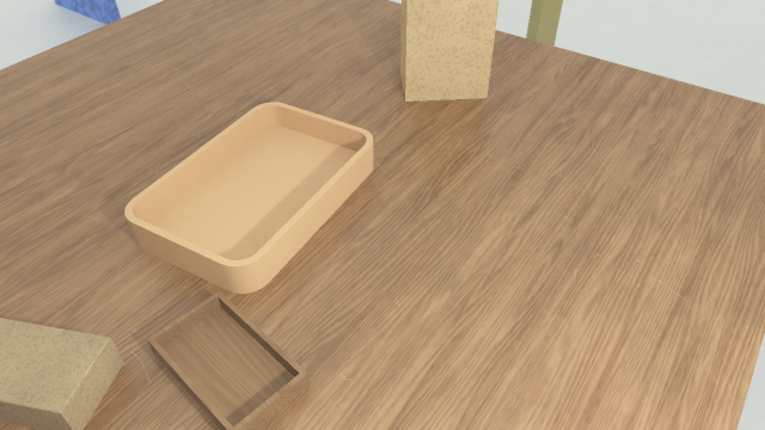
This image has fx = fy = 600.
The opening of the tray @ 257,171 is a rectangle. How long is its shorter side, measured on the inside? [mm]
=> Approx. 153 mm.
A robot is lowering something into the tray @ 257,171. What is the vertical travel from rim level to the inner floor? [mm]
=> Approx. 31 mm.
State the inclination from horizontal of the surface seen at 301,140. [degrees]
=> Approx. 2°.
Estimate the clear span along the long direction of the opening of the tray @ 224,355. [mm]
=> Approx. 115 mm.
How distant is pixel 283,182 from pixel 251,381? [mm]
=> Approx. 257 mm.
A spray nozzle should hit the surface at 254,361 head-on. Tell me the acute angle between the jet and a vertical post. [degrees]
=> Approx. 0°.
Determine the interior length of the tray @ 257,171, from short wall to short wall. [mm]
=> Approx. 234 mm.
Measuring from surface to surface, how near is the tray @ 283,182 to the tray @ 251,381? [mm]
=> Approx. 17 mm.
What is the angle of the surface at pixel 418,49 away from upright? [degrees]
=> Approx. 0°.
